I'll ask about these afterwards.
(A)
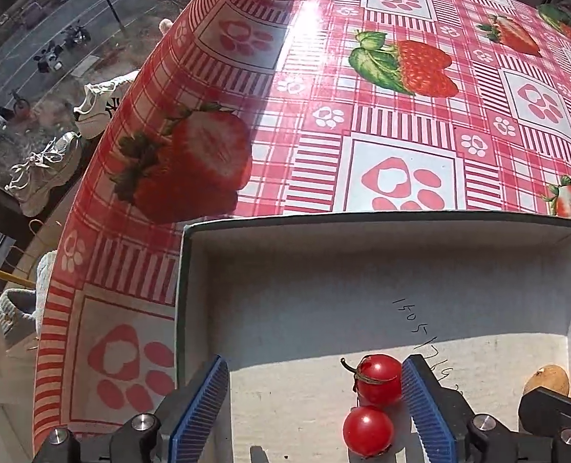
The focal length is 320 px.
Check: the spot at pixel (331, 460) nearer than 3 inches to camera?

No.

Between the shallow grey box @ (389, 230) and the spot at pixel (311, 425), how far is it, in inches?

Going straight from the spot at pixel (311, 425) to the shallow grey box @ (389, 230) covers 3.8 inches.

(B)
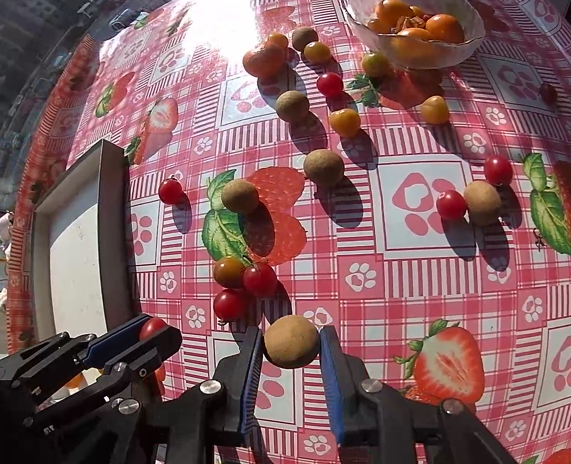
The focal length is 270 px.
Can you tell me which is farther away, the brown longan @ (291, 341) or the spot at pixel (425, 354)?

Comparing the brown longan @ (291, 341) with the spot at pixel (425, 354), the object at greater depth is the spot at pixel (425, 354).

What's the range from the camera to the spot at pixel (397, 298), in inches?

The distance from the camera to the spot at pixel (397, 298) is 6.3 inches.

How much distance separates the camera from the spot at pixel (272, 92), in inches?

The spot at pixel (272, 92) sits 8.9 inches from the camera.

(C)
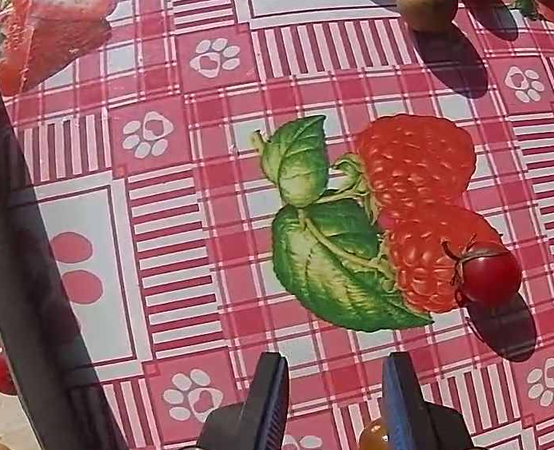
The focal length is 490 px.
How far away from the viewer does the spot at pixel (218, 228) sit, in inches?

From where the picture was taken, the spot at pixel (218, 228) is about 6.7 inches away.

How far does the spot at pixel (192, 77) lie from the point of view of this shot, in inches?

From the lens, the spot at pixel (192, 77) is about 7.2 inches away.

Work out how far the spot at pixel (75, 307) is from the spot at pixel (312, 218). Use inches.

The actual distance between the spot at pixel (75, 307) and the spot at pixel (312, 218) is close to 3.5 inches.

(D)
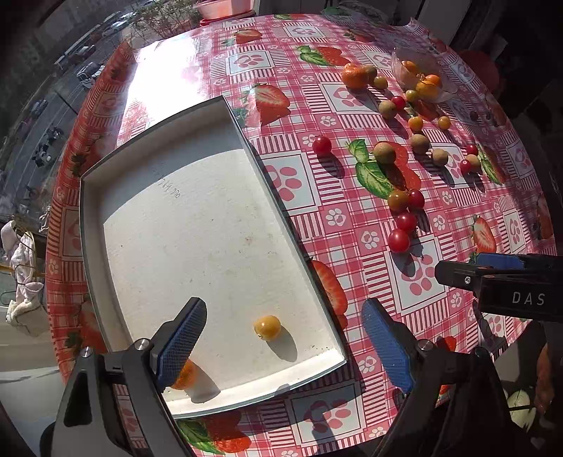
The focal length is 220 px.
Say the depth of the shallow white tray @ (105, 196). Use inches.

The camera sees the shallow white tray @ (105, 196) at a depth of 8.1 inches.

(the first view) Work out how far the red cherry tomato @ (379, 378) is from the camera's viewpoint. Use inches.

The picture puts the red cherry tomato @ (379, 378) at a depth of 4.5 inches.

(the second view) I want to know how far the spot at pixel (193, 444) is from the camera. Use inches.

From the lens, the spot at pixel (193, 444) is about 1.9 inches away.

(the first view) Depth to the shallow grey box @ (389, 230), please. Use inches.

From the look of it, the shallow grey box @ (389, 230) is 5.2 inches from the camera.

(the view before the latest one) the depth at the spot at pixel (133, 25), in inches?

The distance from the camera to the spot at pixel (133, 25) comes out to 7.4 inches.

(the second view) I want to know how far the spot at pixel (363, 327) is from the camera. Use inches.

The spot at pixel (363, 327) has a depth from the camera of 6.3 inches.

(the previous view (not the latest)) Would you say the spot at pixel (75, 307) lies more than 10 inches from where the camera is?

No.

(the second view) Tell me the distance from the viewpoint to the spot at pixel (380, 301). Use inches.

Measured from the camera, the spot at pixel (380, 301) is 6.4 inches away.

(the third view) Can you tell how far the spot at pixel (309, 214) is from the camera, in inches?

The spot at pixel (309, 214) has a depth from the camera of 6.8 inches.

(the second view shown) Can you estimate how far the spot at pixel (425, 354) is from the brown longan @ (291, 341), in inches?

The spot at pixel (425, 354) lies at a distance from the brown longan @ (291, 341) of about 4.0 inches.

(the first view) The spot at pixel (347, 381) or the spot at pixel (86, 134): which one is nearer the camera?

The nearer to the camera, of the spot at pixel (347, 381) and the spot at pixel (86, 134), is the spot at pixel (347, 381).

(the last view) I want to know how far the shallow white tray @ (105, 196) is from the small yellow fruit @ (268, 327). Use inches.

The distance from the shallow white tray @ (105, 196) to the small yellow fruit @ (268, 327) is 9.9 inches.

